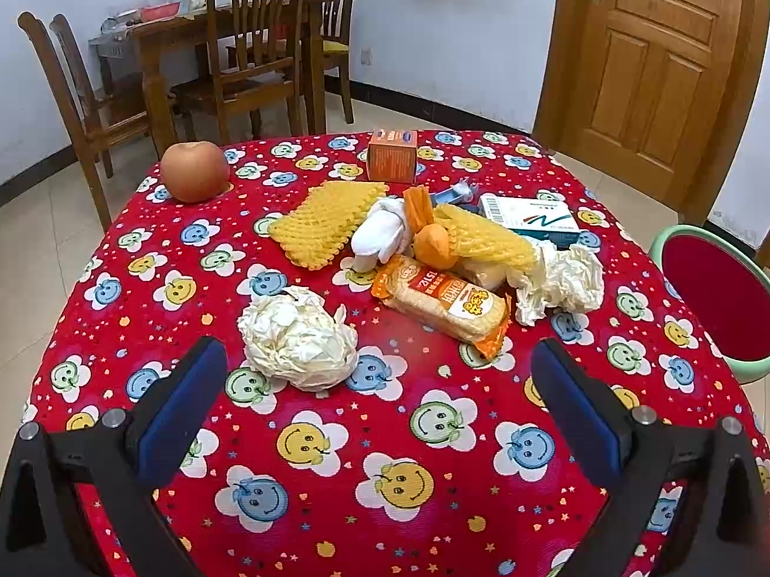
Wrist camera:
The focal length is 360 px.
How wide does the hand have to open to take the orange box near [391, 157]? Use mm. Approximately 48mm.
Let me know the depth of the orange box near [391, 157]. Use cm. Close to 36.2cm.
